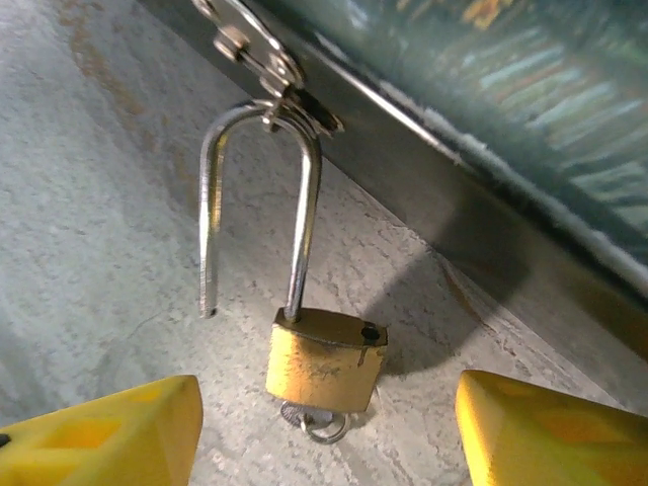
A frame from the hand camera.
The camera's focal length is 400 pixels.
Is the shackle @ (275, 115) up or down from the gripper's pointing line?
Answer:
up
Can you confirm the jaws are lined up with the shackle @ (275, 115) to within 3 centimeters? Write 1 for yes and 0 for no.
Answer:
0
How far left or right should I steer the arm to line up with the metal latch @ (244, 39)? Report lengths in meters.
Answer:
left by 0.013 meters
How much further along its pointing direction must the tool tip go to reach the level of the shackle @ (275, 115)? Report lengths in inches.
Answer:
0.2 inches
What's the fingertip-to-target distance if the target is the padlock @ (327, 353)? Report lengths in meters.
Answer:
0.010 meters
